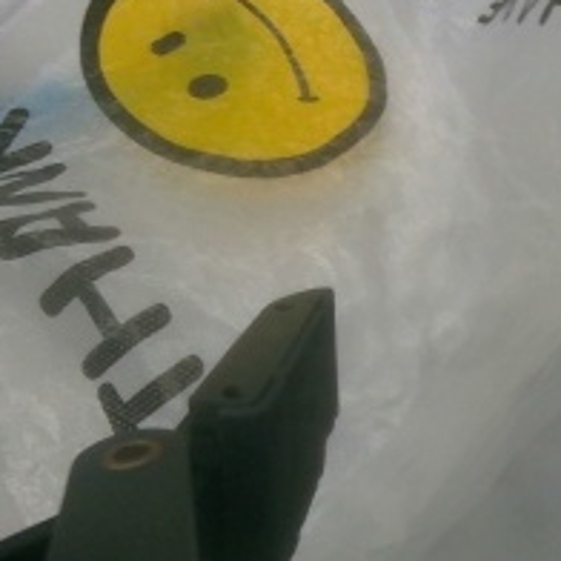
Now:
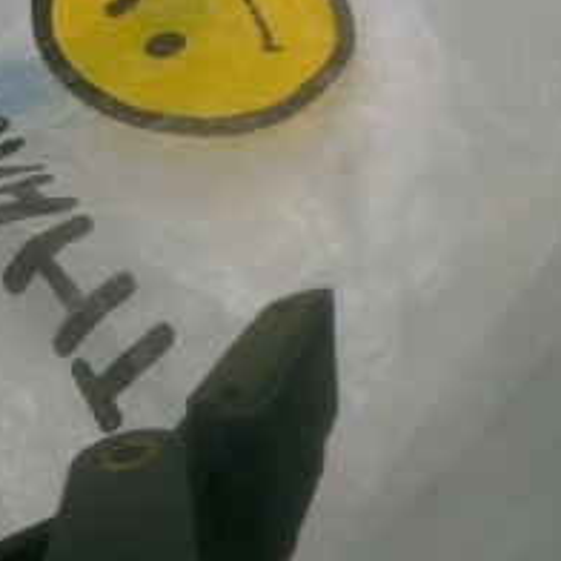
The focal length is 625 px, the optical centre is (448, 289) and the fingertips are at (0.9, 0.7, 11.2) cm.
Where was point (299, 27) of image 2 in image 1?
[335, 80]
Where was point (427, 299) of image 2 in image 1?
[447, 352]
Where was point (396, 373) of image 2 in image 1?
[415, 421]
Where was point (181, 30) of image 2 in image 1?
[224, 73]
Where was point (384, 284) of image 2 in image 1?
[405, 334]
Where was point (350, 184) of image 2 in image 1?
[377, 235]
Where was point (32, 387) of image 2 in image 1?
[58, 407]
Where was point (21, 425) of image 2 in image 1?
[45, 443]
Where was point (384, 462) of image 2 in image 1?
[405, 505]
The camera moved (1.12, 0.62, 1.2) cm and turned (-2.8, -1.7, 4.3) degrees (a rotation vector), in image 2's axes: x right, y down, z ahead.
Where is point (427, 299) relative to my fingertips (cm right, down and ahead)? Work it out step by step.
Same point in image 1: (447, 352)
Lens distortion: small
With the camera's turn undone = (447, 352) rotated by (2.8, 1.7, -4.3) degrees = (469, 321)
Parallax in x = 469 - 427 = 42 px
Pixels from centre = 469 - 448 = 21 px
Depth = (focal length · move right - pixels from centre · move ahead) / parallax = (625 · 1.12 - 21 · 1.2) / 42 = (700 - 25.2) / 42 = 674.8 / 42 = 16.1 cm
Right of the camera = (x - centre x) · depth / focal length = (427 - 448) · 16.1 / 625 = -0.5 cm
Down from the camera = (y - centre y) · depth / focal length = (299 - 289) · 16.1 / 625 = 0.3 cm
From the fingertips = (right, down, depth) - fingertips = (-0.5, 0.3, 16.1) - (0.9, 0.7, 11.2) = (-1.4, -0.4, 4.9) cm
Is that point where the fingertips would close? no
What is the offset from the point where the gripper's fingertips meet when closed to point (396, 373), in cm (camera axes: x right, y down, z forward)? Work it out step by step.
Same point in image 1: (415, 421)
Lens distortion: small
With the camera's turn undone = (415, 421) rotated by (2.8, 1.7, -4.3) degrees = (443, 391)
Parallax in x = 443 - 396 = 47 px
Pixels from centre = 443 - 448 = -5 px
Depth = (focal length · move right - pixels from centre · move ahead) / parallax = (625 · 1.12 - (-5) · 1.2) / 47 = (700 - (-6)) / 47 = 706 / 47 = 15.0 cm
Right of the camera = (x - centre x) · depth / focal length = (396 - 448) · 15.0 / 625 = -1.2 cm
Down from the camera = (y - centre y) · depth / focal length = (373 - 289) · 15.0 / 625 = 2.0 cm
From the fingertips = (right, down, depth) - fingertips = (-1.2, 2.0, 15.0) - (0.9, 0.7, 11.2) = (-2.1, 1.3, 3.8) cm
Is that point where the fingertips would close? no
